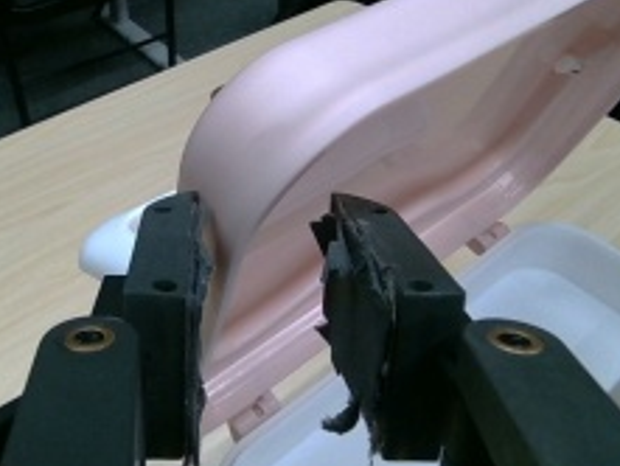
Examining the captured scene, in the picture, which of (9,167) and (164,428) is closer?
(164,428)

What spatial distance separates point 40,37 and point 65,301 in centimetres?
172.0

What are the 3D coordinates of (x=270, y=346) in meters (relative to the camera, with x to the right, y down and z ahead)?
(-0.016, 0.043, 0.233)

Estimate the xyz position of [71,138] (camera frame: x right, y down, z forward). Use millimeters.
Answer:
(-216, -85, 525)

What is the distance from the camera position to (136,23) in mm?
1912

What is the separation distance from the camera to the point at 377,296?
81mm

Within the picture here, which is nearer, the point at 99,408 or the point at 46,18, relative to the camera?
the point at 99,408

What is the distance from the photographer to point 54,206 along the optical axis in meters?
0.463

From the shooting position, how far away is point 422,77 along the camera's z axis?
0.330 ft

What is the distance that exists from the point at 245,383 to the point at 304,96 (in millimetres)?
153

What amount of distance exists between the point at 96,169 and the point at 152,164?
48mm

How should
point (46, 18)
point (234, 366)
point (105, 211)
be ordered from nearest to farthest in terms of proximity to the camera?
1. point (234, 366)
2. point (105, 211)
3. point (46, 18)

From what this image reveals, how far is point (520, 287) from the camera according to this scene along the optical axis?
31.7 centimetres

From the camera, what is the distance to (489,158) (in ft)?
0.988

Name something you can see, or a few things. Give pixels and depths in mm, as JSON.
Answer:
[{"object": "hinges", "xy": [253, 411], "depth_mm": 229}]

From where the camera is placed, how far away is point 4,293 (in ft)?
1.312

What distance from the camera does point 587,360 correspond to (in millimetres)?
292
